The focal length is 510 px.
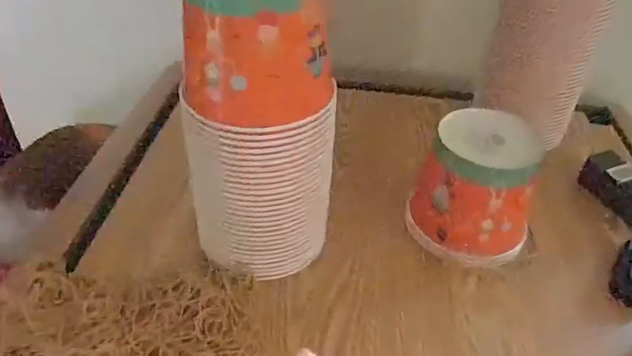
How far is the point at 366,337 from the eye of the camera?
0.57 metres

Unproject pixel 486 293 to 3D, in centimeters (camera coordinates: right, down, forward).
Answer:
(21.0, 14.2, 62.4)

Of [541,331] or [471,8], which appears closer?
[541,331]

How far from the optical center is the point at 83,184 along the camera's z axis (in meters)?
0.81

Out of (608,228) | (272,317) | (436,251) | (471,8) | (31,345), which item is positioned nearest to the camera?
(31,345)

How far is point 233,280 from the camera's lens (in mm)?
603

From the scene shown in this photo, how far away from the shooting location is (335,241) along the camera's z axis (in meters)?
0.69

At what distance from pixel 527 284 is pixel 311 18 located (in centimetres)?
43.2

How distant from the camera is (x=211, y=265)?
0.61 m

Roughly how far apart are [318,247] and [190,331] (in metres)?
0.19

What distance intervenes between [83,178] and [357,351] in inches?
20.43

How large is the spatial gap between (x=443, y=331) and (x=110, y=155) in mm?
592

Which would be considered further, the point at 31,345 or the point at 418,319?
the point at 418,319

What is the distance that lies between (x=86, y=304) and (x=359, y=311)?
29.8cm

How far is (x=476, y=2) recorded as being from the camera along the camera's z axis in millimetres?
911

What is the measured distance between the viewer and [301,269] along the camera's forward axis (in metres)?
0.64

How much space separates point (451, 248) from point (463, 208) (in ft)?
0.19

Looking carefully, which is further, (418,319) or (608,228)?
(608,228)

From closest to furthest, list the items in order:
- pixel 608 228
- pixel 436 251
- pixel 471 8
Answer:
1. pixel 436 251
2. pixel 608 228
3. pixel 471 8

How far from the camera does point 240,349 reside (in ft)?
1.80

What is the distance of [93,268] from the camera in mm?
624

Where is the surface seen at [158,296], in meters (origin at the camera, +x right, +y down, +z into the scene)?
(-0.173, 0.131, 0.578)

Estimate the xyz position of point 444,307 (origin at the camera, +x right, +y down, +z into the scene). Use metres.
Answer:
(0.154, 0.154, 0.607)
